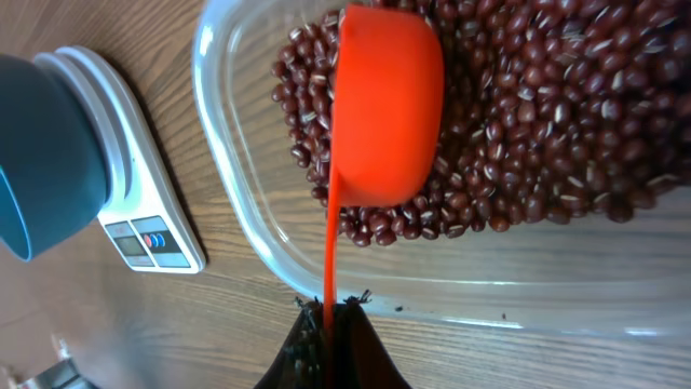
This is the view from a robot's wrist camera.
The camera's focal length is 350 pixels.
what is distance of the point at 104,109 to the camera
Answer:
roughly 27.0 centimeters
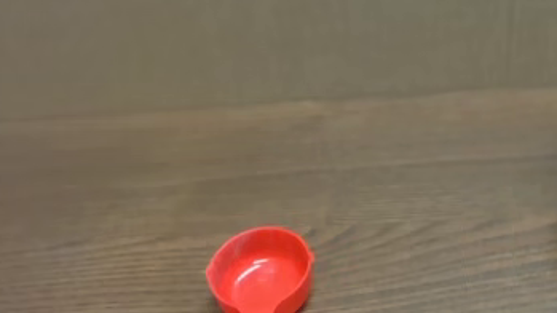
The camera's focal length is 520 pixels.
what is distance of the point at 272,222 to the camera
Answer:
roughly 41.4 centimeters
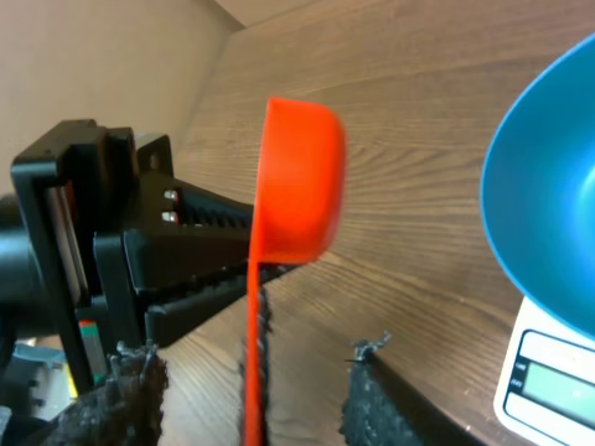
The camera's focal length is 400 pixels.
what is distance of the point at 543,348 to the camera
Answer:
roughly 25.3 centimeters
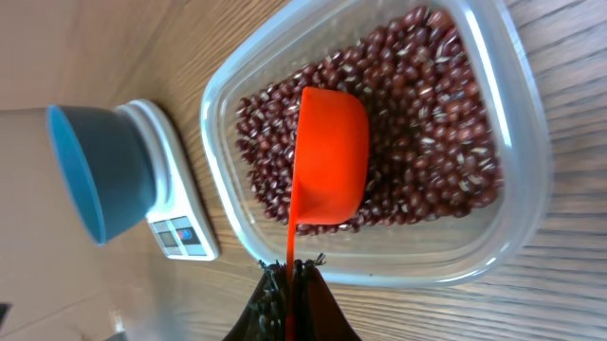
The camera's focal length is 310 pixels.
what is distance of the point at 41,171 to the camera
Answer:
roughly 94.2 centimeters
